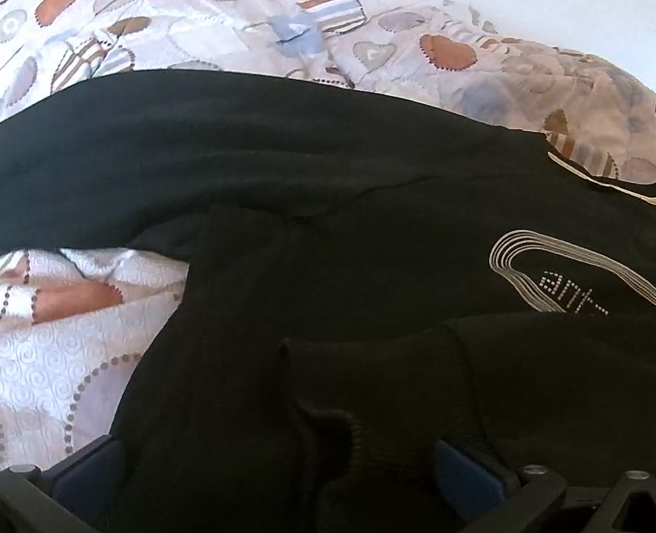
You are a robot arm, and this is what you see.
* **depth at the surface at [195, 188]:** 23.7 cm.
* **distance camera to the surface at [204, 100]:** 28.8 cm.
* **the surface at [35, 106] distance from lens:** 28.0 cm.
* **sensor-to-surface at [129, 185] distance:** 23.7 cm.
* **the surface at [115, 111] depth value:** 26.9 cm.
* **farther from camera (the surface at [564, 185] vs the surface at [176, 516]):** The surface at [564, 185].
